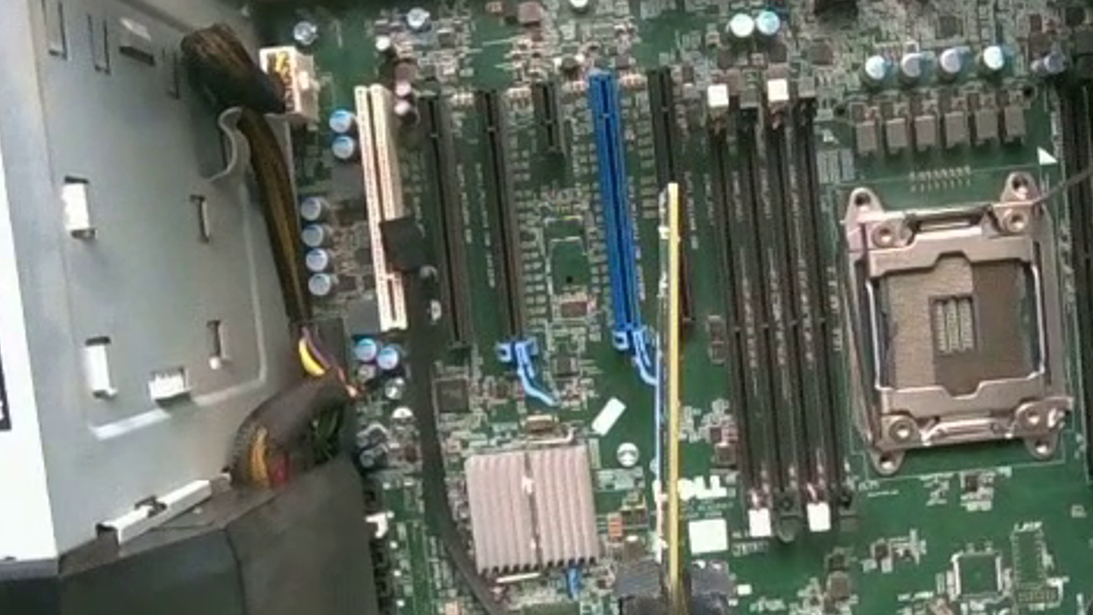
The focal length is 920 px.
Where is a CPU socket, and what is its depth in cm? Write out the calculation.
Position in the image: (954, 288)
Edges: (943, 210), (966, 441)
Size in pixels = √((966 - 943)² + (441 - 210)²) = 232 px
Physical size ≈ 8.3 cm
Distance from the camera = focal length × physical size / size in pixels = 920 × 8.3 / 232 = 32.9 cm
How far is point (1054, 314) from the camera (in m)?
0.32
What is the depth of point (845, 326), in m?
0.33
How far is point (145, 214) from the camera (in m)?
0.24
